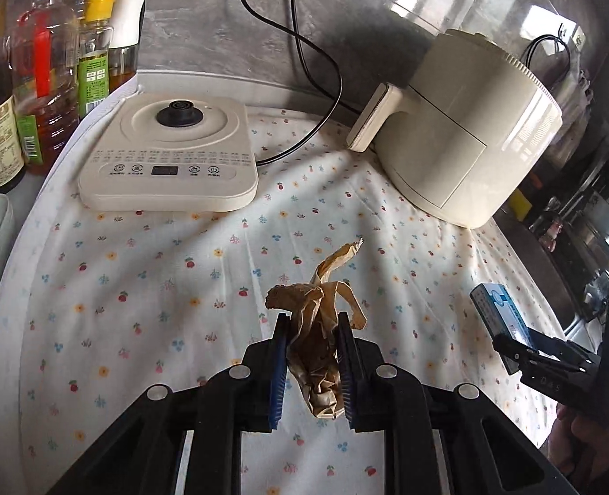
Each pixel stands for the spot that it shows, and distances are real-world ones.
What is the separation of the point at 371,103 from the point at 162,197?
284 mm

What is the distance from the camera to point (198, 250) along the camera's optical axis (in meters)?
0.20

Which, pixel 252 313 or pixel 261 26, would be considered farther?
pixel 261 26

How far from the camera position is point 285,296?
0.428 feet

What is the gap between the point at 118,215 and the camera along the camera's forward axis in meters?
0.19

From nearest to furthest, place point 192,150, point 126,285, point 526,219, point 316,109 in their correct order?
1. point 126,285
2. point 192,150
3. point 316,109
4. point 526,219

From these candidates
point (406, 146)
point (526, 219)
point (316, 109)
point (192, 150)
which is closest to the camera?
point (192, 150)

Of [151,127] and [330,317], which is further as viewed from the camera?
[151,127]

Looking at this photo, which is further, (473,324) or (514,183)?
(514,183)

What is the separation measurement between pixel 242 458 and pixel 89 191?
226mm

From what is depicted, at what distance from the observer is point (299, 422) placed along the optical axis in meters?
0.14

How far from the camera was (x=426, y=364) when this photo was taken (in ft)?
0.65

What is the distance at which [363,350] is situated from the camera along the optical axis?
3.33 inches

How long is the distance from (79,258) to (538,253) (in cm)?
90.5

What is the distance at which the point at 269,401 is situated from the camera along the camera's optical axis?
64 mm

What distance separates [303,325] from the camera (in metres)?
0.11

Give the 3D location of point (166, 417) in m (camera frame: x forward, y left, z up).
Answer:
(0.053, 0.035, -0.043)

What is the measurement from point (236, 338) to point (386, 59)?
0.48 metres

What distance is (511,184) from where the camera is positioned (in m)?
0.31

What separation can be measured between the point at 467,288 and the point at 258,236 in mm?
246

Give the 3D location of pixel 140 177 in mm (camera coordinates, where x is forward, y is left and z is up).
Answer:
(198, 140, 61)

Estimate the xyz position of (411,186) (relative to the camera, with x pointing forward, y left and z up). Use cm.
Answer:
(33.6, -14.1, 8.1)

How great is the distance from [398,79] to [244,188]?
15.25 inches
